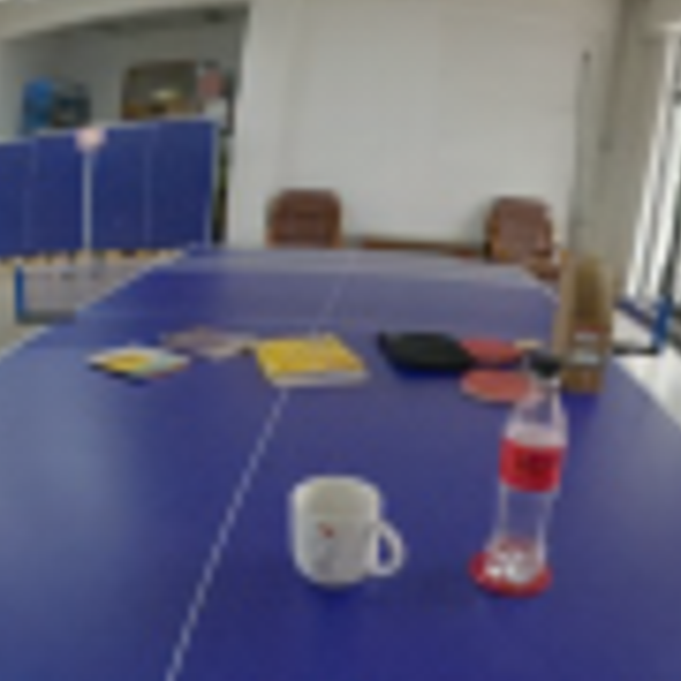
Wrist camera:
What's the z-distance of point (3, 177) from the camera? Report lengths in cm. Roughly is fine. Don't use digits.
six hundred ninety centimetres

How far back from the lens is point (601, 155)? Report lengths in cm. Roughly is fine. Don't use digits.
six hundred fifty-five centimetres

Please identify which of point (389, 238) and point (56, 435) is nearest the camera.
point (56, 435)

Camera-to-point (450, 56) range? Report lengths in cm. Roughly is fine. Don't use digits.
six hundred forty-one centimetres

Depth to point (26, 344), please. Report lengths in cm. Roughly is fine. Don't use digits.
one hundred fifty-seven centimetres

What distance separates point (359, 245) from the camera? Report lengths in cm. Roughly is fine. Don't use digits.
six hundred ninety-three centimetres

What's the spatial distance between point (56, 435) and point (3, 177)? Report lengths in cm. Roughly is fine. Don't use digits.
seven hundred twenty-five centimetres

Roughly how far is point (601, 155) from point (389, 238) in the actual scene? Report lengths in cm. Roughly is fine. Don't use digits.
two hundred forty-two centimetres

